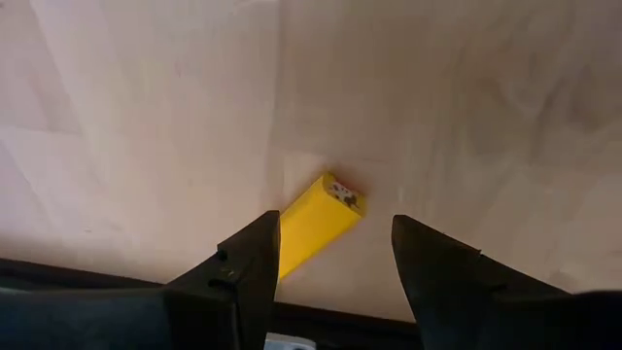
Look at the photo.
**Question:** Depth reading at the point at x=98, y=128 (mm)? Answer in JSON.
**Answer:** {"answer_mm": 144}

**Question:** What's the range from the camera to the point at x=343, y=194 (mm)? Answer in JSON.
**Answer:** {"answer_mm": 140}

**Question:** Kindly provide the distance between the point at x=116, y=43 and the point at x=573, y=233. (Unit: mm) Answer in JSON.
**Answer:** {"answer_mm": 216}

